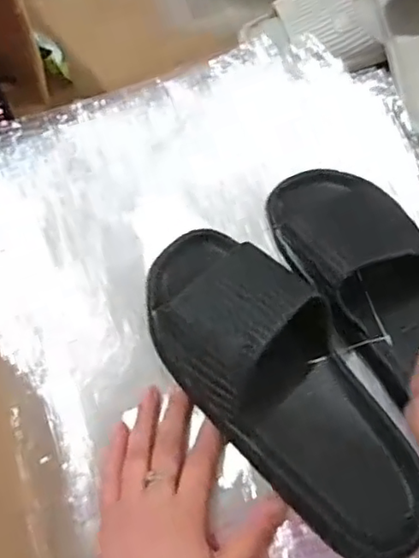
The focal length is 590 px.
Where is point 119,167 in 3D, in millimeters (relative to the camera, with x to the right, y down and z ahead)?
(-82, -103, 538)

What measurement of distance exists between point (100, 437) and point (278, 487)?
5.47 inches

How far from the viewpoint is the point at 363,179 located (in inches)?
20.41

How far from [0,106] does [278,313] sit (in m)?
0.385

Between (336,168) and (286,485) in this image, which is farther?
(336,168)

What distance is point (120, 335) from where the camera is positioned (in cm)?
48.7

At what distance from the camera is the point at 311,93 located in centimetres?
56.1

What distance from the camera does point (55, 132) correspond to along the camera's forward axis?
536 mm

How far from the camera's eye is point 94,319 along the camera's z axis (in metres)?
0.495

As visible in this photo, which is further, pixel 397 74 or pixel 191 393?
pixel 397 74

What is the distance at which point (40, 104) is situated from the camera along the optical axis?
616 millimetres

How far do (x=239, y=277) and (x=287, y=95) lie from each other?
227 mm

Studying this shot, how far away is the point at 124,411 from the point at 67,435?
0.047 meters

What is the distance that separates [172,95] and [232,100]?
0.060 metres

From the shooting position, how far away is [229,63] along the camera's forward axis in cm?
57.8

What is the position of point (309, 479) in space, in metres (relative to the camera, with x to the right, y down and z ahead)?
(0.068, 0.130, 0.409)

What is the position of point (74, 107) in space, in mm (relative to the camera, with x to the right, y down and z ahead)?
(-127, -164, 553)

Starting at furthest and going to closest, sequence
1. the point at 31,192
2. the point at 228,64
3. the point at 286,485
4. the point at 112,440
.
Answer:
the point at 228,64 → the point at 31,192 → the point at 112,440 → the point at 286,485

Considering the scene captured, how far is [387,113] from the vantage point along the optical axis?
53.5 centimetres

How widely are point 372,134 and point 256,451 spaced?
302 mm

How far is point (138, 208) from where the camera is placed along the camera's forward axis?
0.527 meters

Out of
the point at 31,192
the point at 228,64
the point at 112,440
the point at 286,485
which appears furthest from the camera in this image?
the point at 228,64

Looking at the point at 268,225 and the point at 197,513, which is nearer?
the point at 197,513
